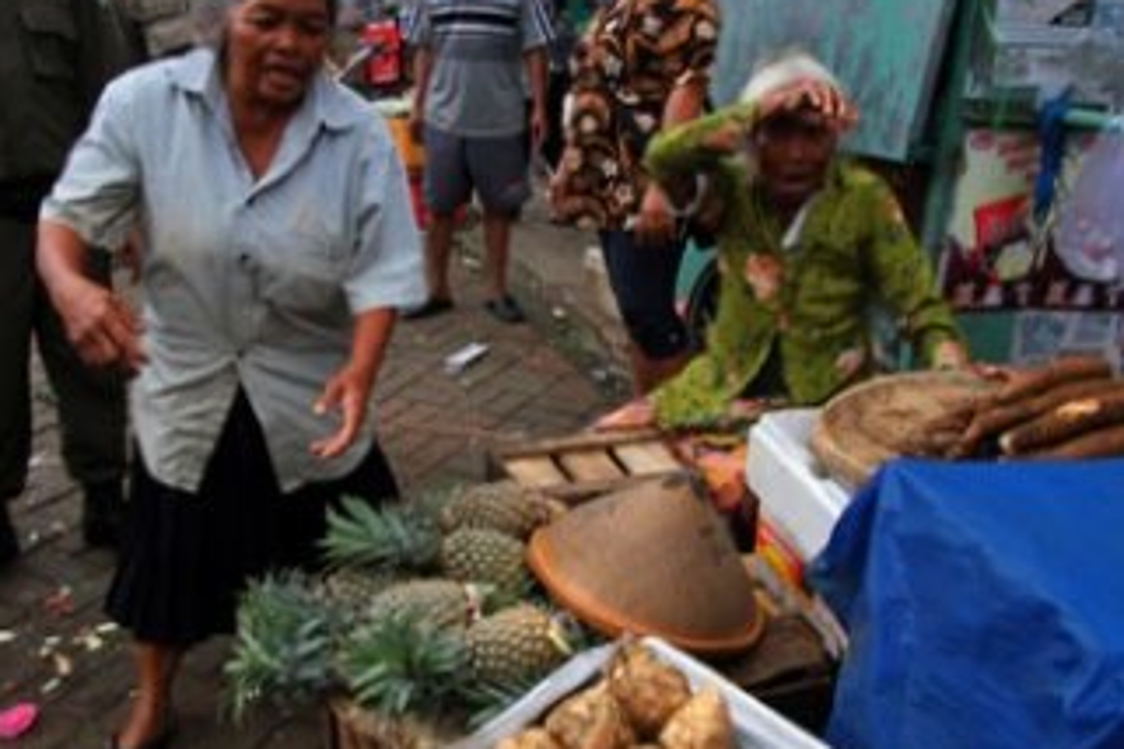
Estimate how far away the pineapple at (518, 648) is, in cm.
197.6
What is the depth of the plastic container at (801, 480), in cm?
235.2
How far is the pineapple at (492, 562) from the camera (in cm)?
230.9
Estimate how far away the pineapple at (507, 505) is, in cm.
253.7
